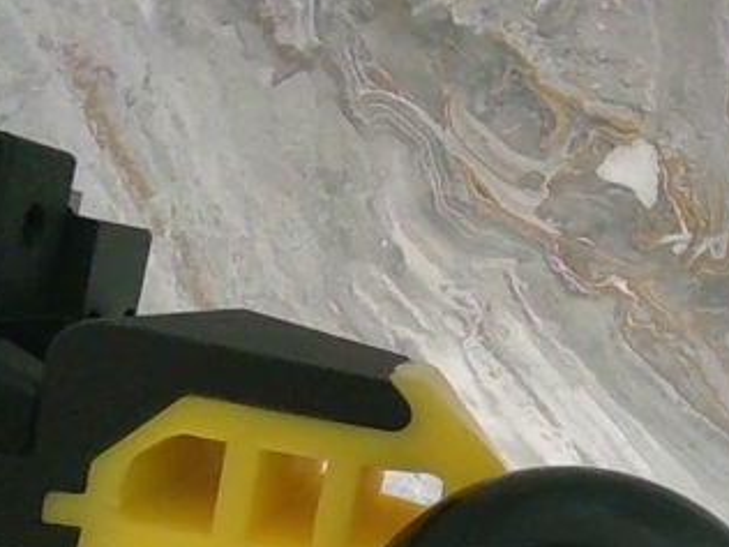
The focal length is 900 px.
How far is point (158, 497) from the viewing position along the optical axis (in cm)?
9.9

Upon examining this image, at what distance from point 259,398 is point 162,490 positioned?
0.051ft

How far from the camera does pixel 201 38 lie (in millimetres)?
355

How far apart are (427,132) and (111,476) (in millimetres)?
241

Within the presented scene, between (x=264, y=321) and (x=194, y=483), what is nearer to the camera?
(x=194, y=483)

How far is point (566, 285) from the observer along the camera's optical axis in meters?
0.299

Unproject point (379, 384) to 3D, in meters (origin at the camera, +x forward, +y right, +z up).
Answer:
(0.100, 0.002, -0.013)

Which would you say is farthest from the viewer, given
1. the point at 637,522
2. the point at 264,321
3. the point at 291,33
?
the point at 291,33

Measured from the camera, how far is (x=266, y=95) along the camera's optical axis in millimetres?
344

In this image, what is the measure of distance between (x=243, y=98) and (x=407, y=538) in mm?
279

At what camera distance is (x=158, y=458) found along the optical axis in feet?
0.325

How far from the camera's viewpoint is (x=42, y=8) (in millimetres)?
384

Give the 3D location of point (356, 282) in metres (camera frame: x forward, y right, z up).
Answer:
(0.329, -0.002, -0.004)

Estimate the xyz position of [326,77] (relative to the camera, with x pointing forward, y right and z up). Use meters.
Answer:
(0.334, -0.013, 0.069)

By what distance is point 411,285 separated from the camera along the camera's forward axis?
1.052ft

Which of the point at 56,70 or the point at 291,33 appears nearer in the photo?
the point at 291,33

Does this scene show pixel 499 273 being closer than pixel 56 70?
Yes

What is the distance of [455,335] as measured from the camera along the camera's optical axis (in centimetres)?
31.4

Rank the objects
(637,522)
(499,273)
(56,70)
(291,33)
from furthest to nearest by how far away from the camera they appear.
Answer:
(56,70), (291,33), (499,273), (637,522)

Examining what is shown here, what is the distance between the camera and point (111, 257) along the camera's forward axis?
0.141 metres

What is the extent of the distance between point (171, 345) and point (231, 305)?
0.256 meters

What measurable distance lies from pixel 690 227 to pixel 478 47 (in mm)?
94

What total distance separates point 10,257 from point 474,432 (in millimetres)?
64
